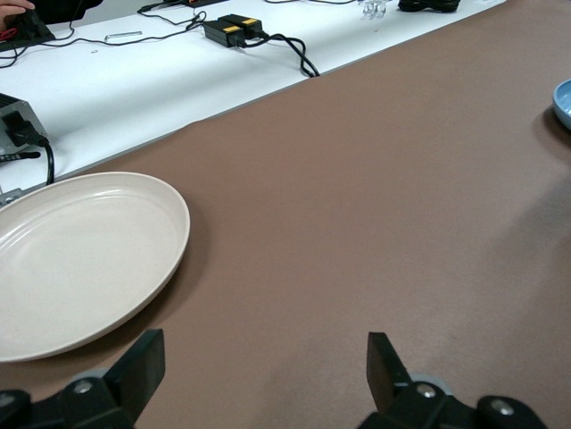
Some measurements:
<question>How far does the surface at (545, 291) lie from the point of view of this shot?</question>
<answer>~26.5 cm</answer>
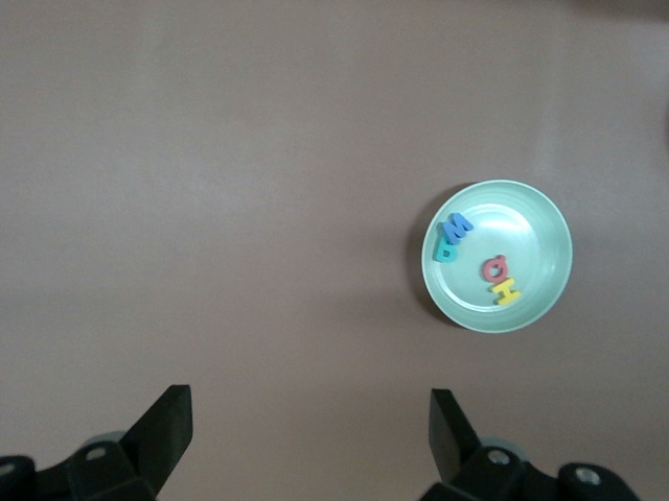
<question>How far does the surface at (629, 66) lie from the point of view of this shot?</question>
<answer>~52.9 cm</answer>
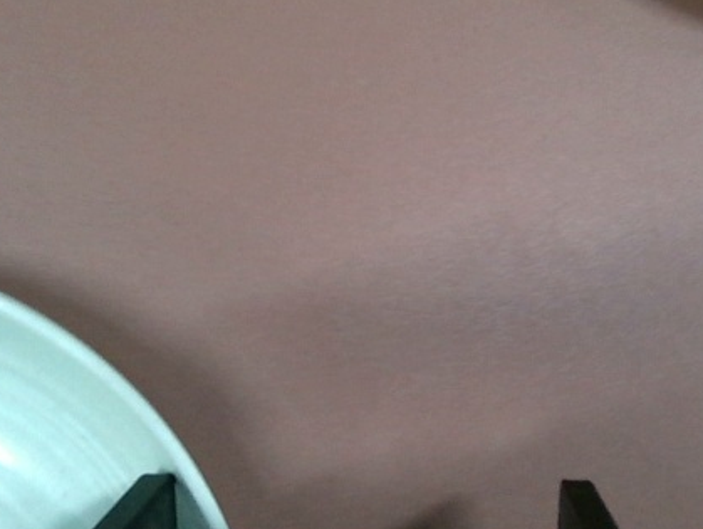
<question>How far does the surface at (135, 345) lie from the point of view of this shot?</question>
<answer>~16.8 cm</answer>
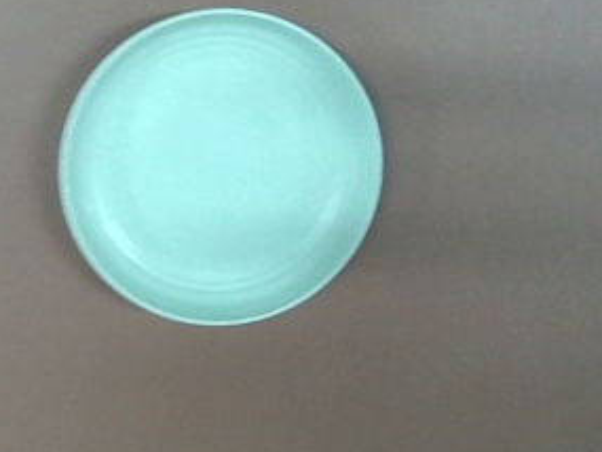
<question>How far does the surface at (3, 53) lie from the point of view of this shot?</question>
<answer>~48.3 cm</answer>
